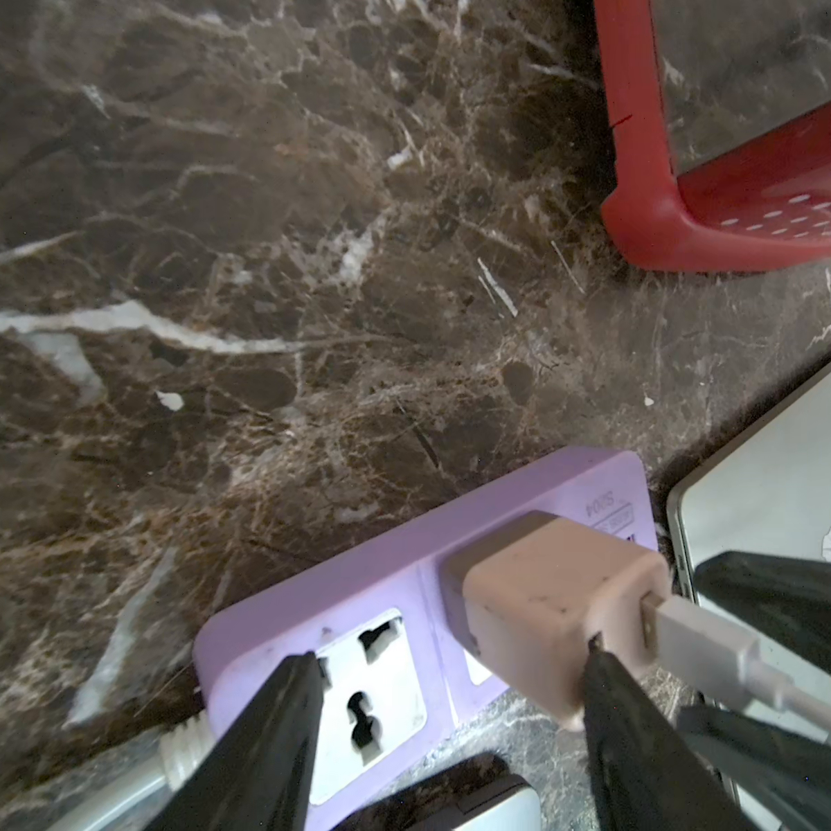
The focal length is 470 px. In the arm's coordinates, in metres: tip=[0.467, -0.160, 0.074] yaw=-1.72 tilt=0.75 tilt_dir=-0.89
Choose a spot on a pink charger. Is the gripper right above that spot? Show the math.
Pink charger: pixel (549, 611)
Going straight down, the gripper lands at: (383, 627)
Gap right in the picture ≈ 0.020 m
Gap up in the picture ≈ 0.012 m
Picture right, in the arm's axes = (cos(yaw), sin(yaw)) = (cos(-1.72), sin(-1.72)) = (-0.149, -0.989)
Picture up, in the arm's axes = (-sin(yaw), cos(yaw)) = (0.989, -0.149)
Move = gap right × picture right + gap up × picture up = 0.020 × (-0.149, -0.989) + 0.012 × (0.989, -0.149) = (0.009, -0.022) m
New position = tip + move = (0.467, -0.160) + (0.009, -0.022) = (0.476, -0.182) m
Length of the move = √(0.009² + (-0.022)²) = 0.024 m
Lined up (within 0.02 m)? 0.024 ≥ 0.02, so no
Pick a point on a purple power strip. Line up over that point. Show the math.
Purple power strip: pixel (363, 597)
Going straight down, the gripper lands at: (383, 627)
Gap right in the picture ≈ -0.005 m
Gap up in the picture ≈ 0.008 m
Picture right, in the arm's axes = (cos(yaw), sin(yaw)) = (cos(-1.72), sin(-1.72)) = (-0.149, -0.989)
Picture up, in the arm's axes = (-sin(yaw), cos(yaw)) = (0.989, -0.149)
Move = gap right × picture right + gap up × picture up = -0.005 × (-0.149, -0.989) + 0.008 × (0.989, -0.149) = (0.009, 0.004) m
New position = tip + move = (0.467, -0.160) + (0.009, 0.004) = (0.476, -0.156) m
Length of the move = √(0.009² + 0.004²) = 0.010 m
Lined up to begin with (within 0.02 m)? 0.010 < 0.02, so yes
